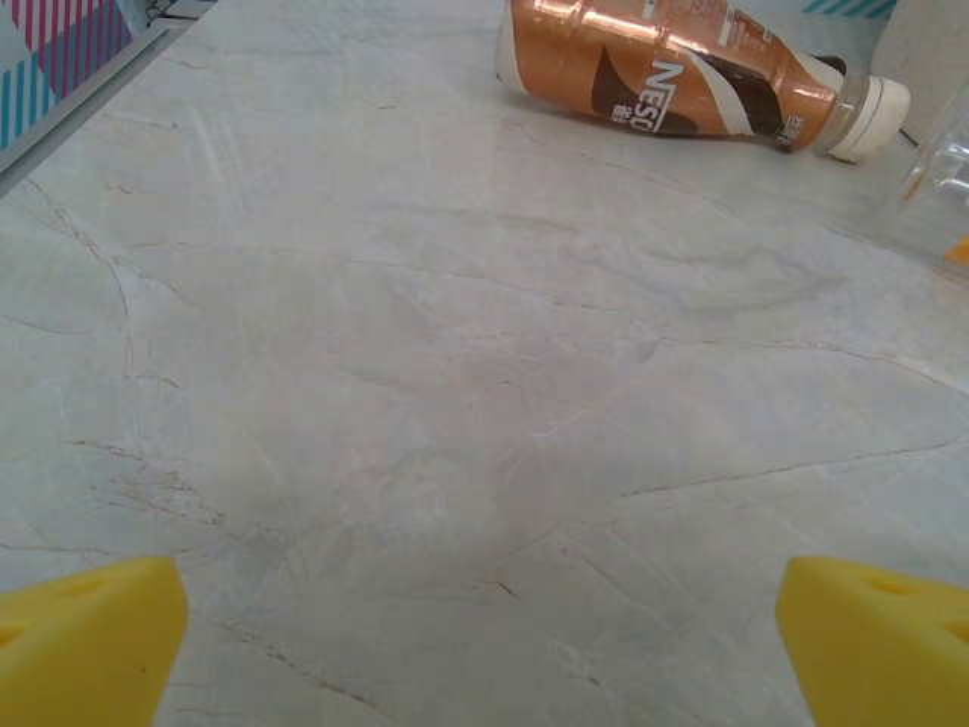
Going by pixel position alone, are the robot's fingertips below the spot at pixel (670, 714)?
No.
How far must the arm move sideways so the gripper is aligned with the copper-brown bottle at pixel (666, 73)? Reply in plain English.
I'd say 7.2 centimeters to the right.
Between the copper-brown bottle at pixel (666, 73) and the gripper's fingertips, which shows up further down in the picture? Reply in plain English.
The gripper's fingertips are further down in the picture.
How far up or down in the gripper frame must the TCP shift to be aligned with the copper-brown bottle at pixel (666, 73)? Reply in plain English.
It's 7.4 centimeters up.
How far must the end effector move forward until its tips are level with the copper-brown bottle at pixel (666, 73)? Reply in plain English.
Approx. 18.2 centimeters.
